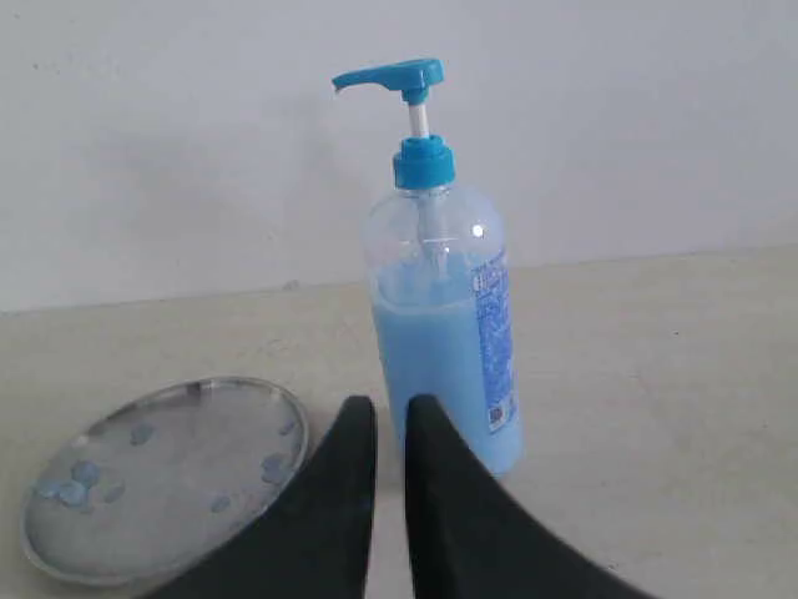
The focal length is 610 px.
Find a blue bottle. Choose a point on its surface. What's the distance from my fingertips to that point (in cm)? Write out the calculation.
Where the fingertips would meet: pixel (394, 437), depth: about 12.0 cm
Blue bottle: pixel (443, 256), depth: about 34.4 cm
Ahead = object depth - fingertip depth = 34.4 - 12.0 = 22.4 cm
Right of the fingertips: about 2.6 cm
Down from the fingertips: about -4.2 cm
Total distance = sqrt(ahead^2 + right^2 + down^2) = sqrt(22.4^2 + 2.6^2 + (-4.2)^2) = 22.9 cm
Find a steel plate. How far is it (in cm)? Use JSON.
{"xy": [188, 463], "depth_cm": 48.2}
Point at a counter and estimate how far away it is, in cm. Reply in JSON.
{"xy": [661, 399], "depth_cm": 46.4}
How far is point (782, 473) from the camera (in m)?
0.383
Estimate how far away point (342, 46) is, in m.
0.625
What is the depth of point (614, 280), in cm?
65.6
